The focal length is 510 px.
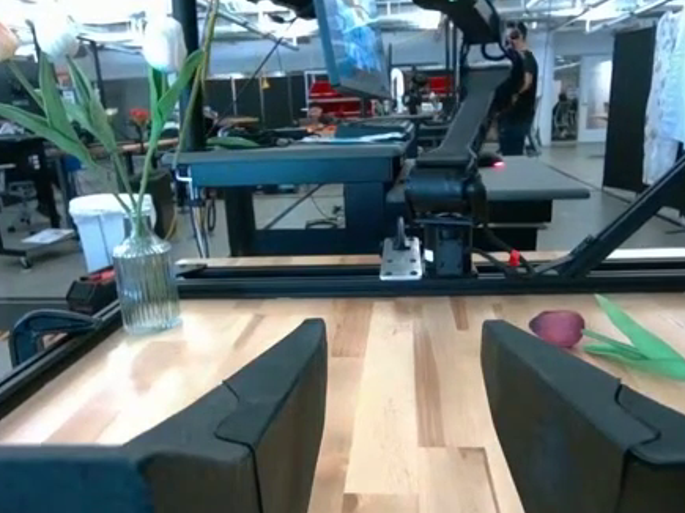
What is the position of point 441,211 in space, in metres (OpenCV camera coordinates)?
(0.114, -0.051, 0.581)

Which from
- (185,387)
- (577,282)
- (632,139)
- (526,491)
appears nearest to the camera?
(526,491)

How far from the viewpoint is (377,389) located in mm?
406

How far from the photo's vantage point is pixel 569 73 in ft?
15.702

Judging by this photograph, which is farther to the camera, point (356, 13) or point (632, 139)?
point (632, 139)

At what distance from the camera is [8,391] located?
412 mm

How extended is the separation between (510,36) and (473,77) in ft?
0.274

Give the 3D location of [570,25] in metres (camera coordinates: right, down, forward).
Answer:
(2.113, -2.135, 4.594)

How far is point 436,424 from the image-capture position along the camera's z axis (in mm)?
358

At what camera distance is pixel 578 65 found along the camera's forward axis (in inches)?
186.98

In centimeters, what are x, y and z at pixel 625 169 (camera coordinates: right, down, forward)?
(265.7, -81.9, 465.4)

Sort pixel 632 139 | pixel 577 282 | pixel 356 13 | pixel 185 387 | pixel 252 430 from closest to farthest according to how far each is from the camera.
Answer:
pixel 252 430 < pixel 185 387 < pixel 577 282 < pixel 356 13 < pixel 632 139

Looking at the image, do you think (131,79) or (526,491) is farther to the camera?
(131,79)

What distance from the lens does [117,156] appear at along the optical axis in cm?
52.9

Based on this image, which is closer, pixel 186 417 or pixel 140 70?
pixel 186 417

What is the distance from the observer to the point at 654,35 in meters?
4.245

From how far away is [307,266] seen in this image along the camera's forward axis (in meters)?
0.659

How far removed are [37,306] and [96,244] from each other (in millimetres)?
506

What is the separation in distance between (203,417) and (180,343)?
0.472 meters

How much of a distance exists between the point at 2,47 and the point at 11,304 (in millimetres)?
3141

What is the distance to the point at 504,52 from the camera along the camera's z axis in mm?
701

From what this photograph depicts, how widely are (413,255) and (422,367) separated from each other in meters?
0.256
